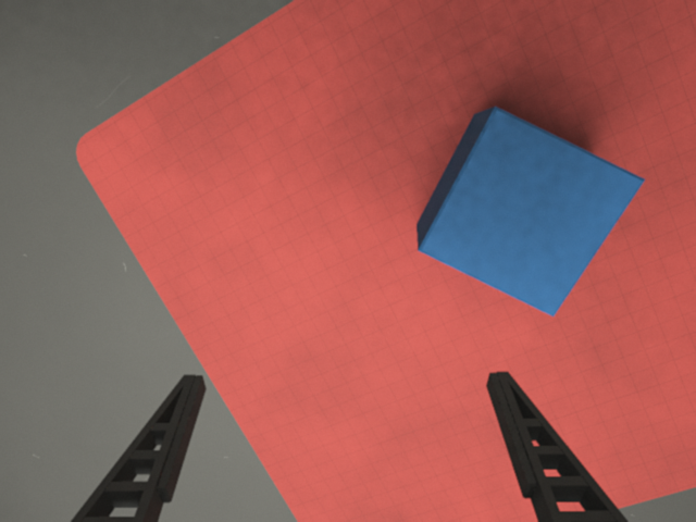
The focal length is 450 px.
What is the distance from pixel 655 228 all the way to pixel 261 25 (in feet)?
0.63

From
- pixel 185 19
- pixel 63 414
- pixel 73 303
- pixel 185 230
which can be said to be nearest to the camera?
pixel 185 19

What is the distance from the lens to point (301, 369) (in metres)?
0.24

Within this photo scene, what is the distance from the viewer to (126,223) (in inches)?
9.11

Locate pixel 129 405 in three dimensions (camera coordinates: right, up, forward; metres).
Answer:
(-0.125, -0.083, 0.261)

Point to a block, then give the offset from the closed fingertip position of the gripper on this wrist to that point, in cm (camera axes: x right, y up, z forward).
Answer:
(523, 209), offset (5.9, 4.3, 5.3)

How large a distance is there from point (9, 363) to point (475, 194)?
27.8cm

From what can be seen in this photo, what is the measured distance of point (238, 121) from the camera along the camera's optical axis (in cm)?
21.0

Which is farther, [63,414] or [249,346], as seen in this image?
[63,414]

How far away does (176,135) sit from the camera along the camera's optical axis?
0.22 meters

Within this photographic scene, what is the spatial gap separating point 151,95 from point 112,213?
0.207ft

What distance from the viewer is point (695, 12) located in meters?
0.18

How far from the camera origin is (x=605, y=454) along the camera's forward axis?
22.9 centimetres

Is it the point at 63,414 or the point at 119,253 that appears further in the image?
the point at 63,414

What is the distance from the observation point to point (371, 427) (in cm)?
24.3

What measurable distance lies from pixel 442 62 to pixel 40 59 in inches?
7.37

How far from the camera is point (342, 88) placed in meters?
0.20

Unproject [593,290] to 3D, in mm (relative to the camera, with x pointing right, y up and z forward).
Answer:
(113, -14, 209)
